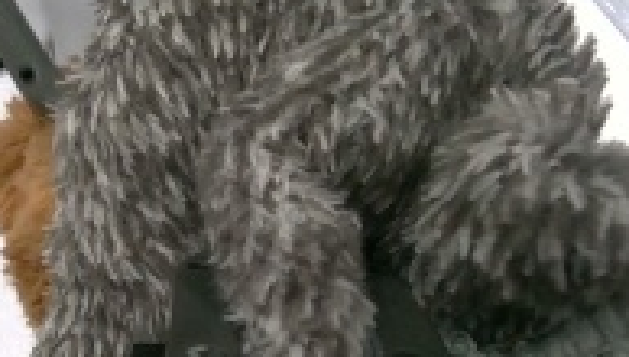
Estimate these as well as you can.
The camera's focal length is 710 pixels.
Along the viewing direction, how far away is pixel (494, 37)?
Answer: 11.1 cm
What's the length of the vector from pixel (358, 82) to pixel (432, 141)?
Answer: 1.3 cm
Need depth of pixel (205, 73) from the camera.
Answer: 10.8 cm
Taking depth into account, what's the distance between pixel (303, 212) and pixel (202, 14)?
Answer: 4.1 cm
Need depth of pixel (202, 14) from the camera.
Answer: 11.1 cm
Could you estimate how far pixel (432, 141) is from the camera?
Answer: 9.9 cm
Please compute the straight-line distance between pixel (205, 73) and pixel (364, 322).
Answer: 4.9 cm
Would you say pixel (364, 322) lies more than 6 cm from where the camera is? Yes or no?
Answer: yes
